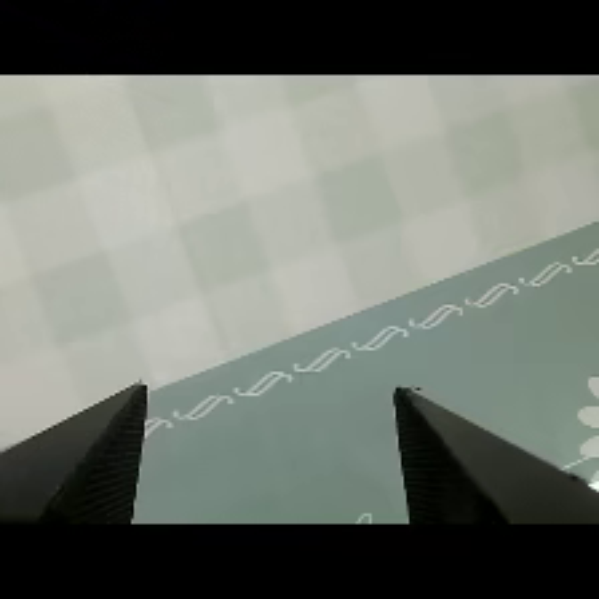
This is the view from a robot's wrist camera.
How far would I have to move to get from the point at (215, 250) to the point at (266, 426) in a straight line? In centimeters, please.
approximately 10.0 centimetres
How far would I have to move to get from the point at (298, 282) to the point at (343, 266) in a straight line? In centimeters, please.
approximately 2.7 centimetres
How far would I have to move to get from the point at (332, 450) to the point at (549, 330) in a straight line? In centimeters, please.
approximately 14.5 centimetres
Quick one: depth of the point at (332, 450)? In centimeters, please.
approximately 36.0 centimetres
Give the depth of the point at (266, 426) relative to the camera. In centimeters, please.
approximately 35.3 centimetres
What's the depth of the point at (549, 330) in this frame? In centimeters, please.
approximately 37.6 centimetres
